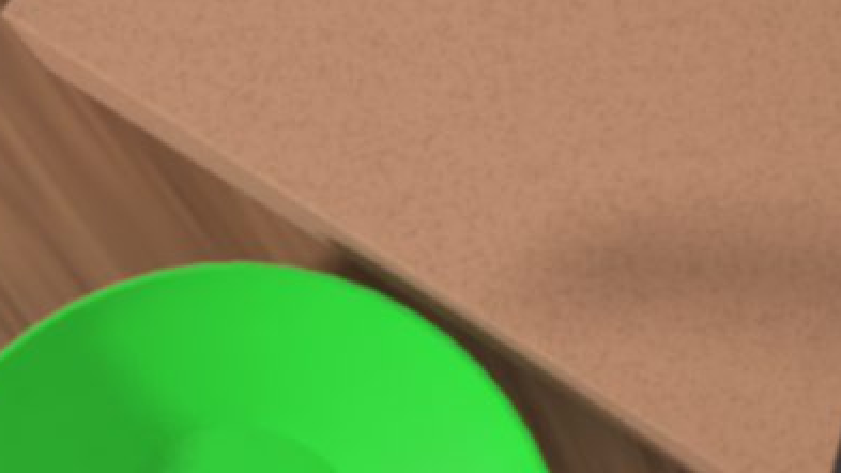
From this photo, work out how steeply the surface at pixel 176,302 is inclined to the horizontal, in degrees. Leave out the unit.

47

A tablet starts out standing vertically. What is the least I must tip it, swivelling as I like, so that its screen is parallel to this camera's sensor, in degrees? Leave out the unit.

79

